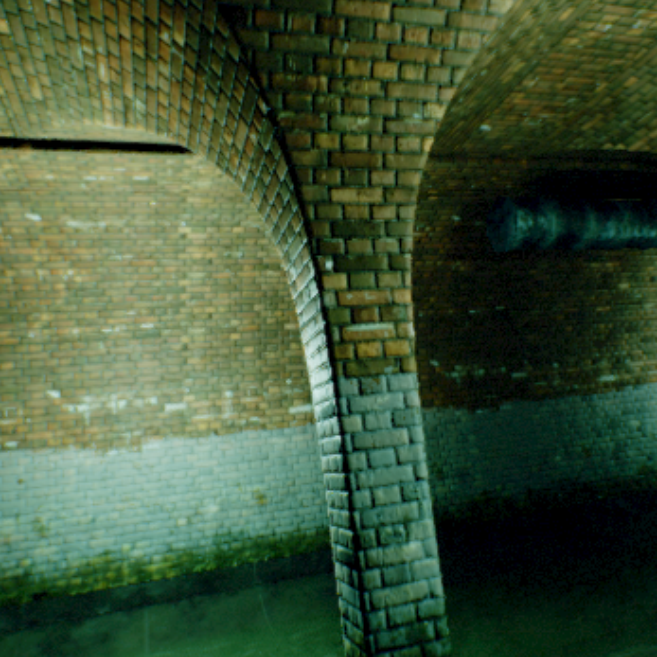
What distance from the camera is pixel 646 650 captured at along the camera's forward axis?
3811 millimetres

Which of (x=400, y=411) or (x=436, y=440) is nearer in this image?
(x=400, y=411)

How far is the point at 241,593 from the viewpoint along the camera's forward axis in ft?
23.6

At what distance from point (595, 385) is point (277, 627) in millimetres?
6008

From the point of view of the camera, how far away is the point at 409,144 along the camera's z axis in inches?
130

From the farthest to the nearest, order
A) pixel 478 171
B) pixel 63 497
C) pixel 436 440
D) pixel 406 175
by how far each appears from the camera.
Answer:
pixel 436 440, pixel 63 497, pixel 478 171, pixel 406 175

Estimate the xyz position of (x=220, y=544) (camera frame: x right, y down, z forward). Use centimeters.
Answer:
(-131, 262, 751)

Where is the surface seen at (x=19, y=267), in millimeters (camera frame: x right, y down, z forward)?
(-3431, -685, 6829)

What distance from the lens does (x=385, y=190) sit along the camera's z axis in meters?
3.28

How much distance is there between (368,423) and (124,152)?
3.75m

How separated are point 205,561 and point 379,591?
5043 mm

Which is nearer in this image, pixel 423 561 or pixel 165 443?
pixel 423 561

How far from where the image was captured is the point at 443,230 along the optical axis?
7.99 m

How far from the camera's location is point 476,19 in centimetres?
318

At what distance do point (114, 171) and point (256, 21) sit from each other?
3.33 m

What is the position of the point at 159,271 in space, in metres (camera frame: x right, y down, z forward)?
(-2.01, -0.69, 7.31)

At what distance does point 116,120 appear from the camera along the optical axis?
4.54 metres

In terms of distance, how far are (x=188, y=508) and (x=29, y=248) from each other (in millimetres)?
3532

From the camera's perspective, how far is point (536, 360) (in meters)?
9.22

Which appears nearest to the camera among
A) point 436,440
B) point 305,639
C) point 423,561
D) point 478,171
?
point 423,561

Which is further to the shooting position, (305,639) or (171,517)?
(171,517)

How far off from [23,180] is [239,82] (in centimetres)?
356

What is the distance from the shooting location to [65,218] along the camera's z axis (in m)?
6.55
